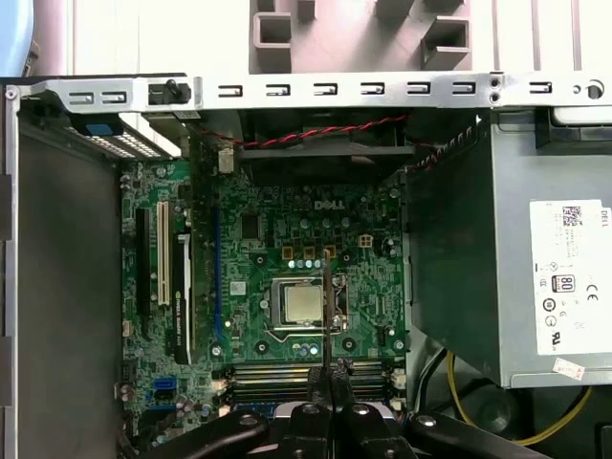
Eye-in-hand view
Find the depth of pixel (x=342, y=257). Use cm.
33.2 cm.
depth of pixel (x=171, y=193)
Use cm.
33.1 cm or so.
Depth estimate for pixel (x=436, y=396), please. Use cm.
It's about 33.9 cm away.
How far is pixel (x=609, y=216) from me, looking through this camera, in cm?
Close to 19.2 cm.
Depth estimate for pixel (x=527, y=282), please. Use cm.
Approximately 19.1 cm.
